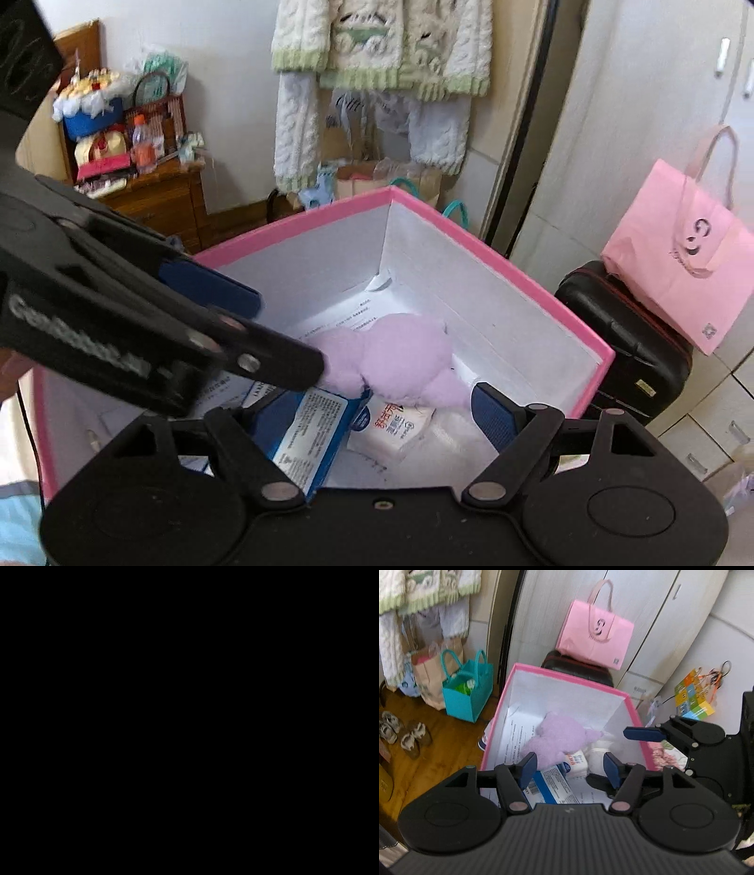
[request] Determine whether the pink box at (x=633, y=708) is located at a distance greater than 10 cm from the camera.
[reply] yes
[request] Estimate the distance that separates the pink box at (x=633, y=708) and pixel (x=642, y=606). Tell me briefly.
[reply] Roughly 74.6 cm.
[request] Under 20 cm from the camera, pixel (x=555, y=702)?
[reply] no
